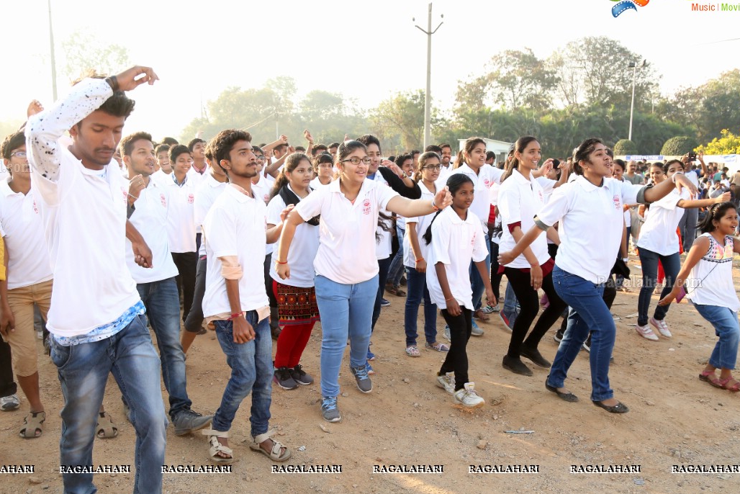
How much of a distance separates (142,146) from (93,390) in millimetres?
1994

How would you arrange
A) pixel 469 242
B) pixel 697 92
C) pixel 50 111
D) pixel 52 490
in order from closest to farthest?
pixel 50 111 < pixel 52 490 < pixel 469 242 < pixel 697 92

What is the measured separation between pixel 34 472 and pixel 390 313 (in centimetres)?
451

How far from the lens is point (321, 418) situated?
4202 millimetres

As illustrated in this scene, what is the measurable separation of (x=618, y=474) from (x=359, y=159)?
2.80 metres

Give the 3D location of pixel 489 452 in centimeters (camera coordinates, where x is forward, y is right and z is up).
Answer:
(397, 84, -145)

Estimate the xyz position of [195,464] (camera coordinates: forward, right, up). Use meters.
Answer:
(3.42, -1.08, -1.34)

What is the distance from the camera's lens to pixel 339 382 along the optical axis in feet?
16.1

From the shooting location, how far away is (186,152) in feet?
19.2

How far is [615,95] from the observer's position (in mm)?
49176

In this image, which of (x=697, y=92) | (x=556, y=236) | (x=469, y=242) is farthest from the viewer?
(x=697, y=92)

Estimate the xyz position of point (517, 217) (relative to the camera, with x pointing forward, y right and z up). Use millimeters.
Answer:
(5483, 1412, 278)

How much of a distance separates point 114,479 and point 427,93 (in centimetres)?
1617

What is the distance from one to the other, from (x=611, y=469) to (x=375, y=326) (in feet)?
10.1

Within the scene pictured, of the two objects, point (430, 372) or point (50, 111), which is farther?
point (430, 372)

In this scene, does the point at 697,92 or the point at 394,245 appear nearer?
the point at 394,245

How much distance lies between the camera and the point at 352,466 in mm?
3627

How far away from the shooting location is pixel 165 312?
3.78 meters

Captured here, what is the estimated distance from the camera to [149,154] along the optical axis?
12.7ft

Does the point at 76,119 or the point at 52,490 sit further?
the point at 52,490

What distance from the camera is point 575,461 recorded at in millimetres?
3966

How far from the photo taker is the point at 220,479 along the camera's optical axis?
3.30 m

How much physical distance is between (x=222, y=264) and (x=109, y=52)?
2955 cm
